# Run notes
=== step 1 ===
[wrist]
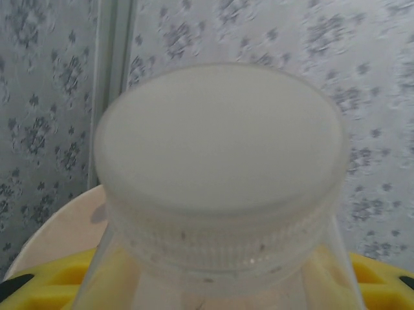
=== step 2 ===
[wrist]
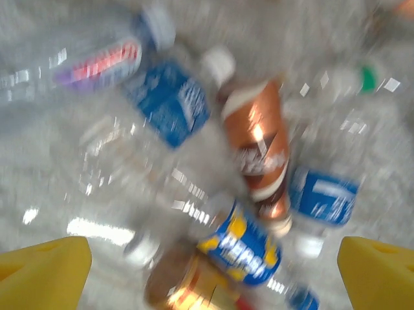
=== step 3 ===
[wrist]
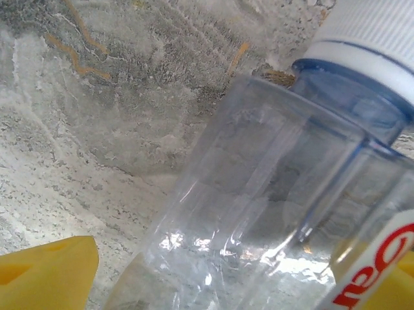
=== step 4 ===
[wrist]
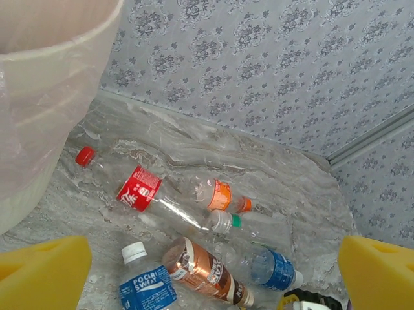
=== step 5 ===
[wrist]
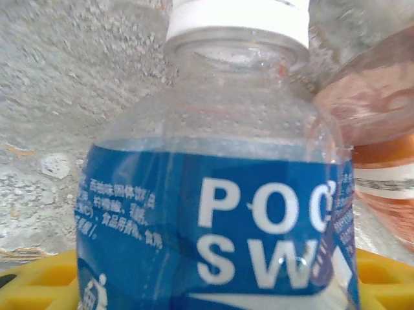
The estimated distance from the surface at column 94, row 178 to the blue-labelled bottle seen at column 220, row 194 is 3.2 cm.
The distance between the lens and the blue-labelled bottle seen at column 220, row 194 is 5.0 cm.
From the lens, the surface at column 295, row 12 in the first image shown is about 29.4 cm away.
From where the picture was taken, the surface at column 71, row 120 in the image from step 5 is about 9.8 cm away.
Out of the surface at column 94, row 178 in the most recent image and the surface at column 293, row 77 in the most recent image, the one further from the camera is the surface at column 293, row 77 in the most recent image.
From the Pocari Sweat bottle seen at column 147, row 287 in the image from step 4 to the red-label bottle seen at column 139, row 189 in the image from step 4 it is 13.5 cm.
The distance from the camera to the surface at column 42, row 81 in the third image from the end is 9.8 cm.
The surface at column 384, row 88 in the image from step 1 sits 30.5 cm from the camera.
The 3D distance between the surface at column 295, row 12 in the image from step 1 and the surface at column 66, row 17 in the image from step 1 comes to 25.8 cm.
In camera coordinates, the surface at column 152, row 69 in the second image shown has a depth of 19.8 cm.
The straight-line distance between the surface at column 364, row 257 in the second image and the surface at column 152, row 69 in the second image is 18.1 cm.
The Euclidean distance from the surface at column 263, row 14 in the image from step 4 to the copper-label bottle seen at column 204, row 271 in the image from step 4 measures 43.9 cm.
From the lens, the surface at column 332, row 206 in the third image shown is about 9.4 cm away.
